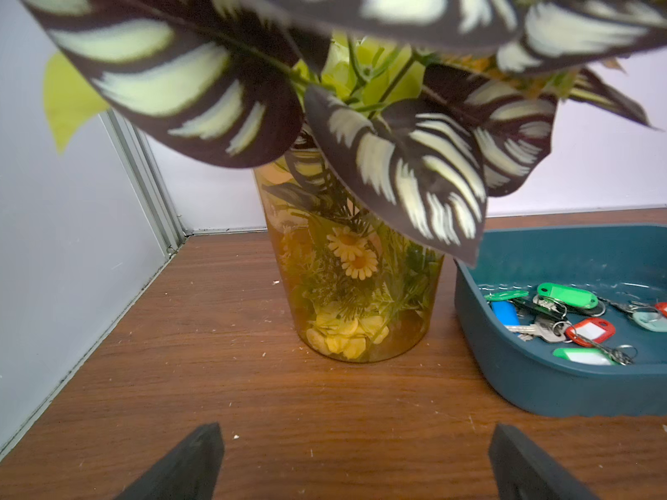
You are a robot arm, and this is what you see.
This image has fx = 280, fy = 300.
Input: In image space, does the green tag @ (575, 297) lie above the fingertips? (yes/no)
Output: Yes.
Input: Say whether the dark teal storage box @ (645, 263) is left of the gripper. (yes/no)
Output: No.
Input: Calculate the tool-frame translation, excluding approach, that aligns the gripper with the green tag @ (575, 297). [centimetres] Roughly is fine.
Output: 23 centimetres right, 6 centimetres down.
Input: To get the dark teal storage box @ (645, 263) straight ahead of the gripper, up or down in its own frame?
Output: Down.
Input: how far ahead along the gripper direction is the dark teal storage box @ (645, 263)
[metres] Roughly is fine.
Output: Roughly 0.22 metres.
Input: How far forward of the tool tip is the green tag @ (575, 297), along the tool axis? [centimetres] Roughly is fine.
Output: Roughly 18 centimetres.
